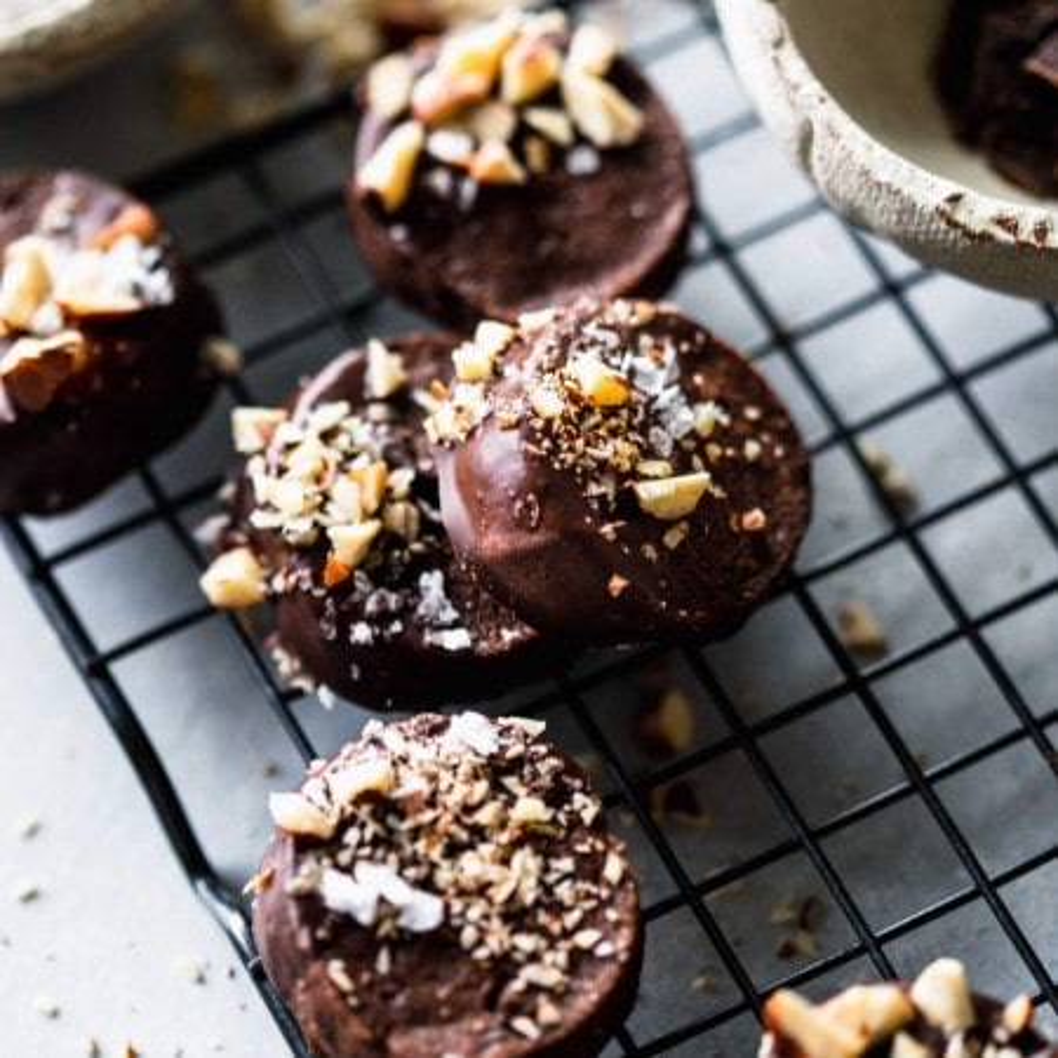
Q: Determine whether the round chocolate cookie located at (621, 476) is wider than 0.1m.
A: no
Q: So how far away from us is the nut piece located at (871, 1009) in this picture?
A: approx. 0.370m
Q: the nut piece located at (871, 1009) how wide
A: approx. 0.007m
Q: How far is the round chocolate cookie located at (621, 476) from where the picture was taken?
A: approx. 0.389m
